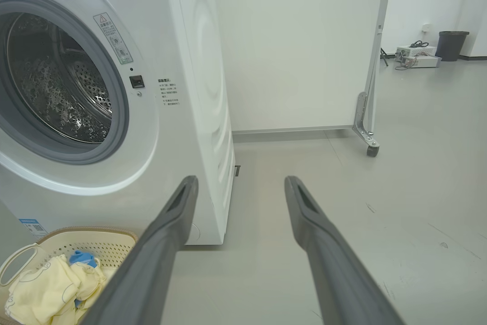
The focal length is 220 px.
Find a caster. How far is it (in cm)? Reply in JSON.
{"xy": [371, 150], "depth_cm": 92.9}
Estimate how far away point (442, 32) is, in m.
2.041
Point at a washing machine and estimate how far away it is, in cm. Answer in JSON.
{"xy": [85, 88], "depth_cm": 63.2}
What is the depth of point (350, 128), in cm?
105.2
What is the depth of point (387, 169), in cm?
86.1
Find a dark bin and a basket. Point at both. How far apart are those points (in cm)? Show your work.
Dark bin: pixel (452, 39), depth ≈ 200.4 cm
Basket: pixel (105, 242), depth ≈ 57.4 cm
Difference in the image plane ≈ 288.8 cm
Depth difference = 200.4 - 57.4 = 143.0 cm
Total distance = √(difference in the image plane² + depth difference²) = √(288.8² + 143.0²) = 322.3 cm
